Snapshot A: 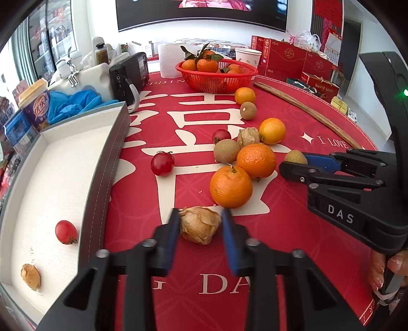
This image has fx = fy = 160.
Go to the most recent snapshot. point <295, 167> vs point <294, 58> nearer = point <295, 167>
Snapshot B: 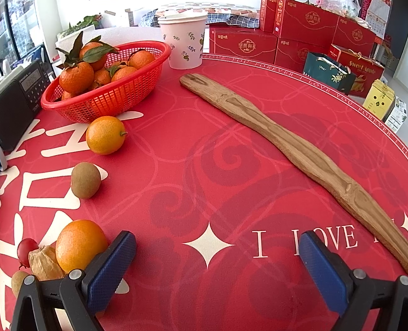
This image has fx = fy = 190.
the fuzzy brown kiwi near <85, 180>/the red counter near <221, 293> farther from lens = fuzzy brown kiwi
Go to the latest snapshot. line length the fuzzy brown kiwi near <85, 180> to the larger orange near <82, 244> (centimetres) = 5.3
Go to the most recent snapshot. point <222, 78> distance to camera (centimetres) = 24.1
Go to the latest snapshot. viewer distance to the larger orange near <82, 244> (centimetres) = 8.3
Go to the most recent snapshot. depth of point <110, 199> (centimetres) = 13.3
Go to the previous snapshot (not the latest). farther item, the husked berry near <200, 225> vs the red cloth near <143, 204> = red cloth
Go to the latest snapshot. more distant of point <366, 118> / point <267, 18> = point <267, 18>
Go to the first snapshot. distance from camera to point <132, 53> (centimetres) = 125.3
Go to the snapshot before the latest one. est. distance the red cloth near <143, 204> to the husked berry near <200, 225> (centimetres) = 6.4
